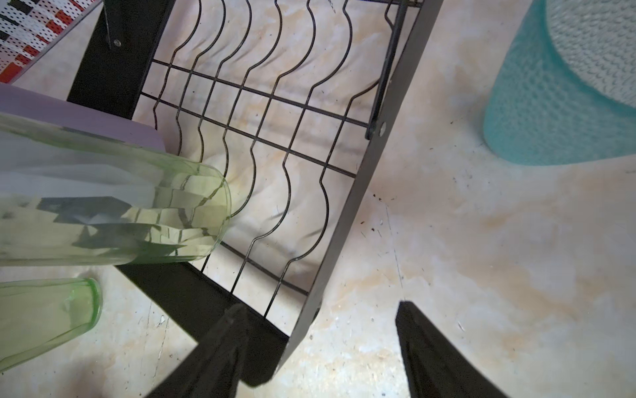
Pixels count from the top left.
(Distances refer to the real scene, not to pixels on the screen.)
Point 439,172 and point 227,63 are 228 mm apart.
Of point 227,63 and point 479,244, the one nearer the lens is point 479,244.
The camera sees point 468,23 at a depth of 169 mm.
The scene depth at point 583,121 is 77 mm.
